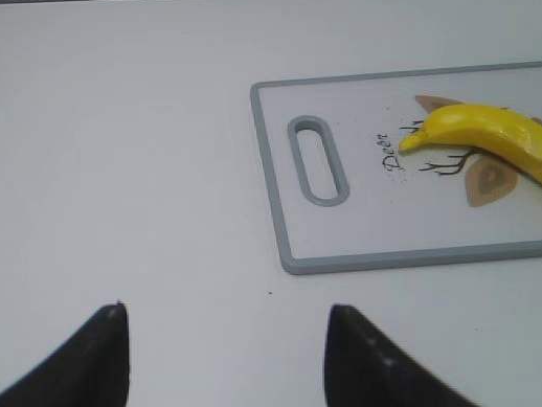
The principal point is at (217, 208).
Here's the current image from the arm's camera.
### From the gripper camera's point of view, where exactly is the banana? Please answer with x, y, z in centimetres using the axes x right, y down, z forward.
[23.8, -6.2, 43.1]

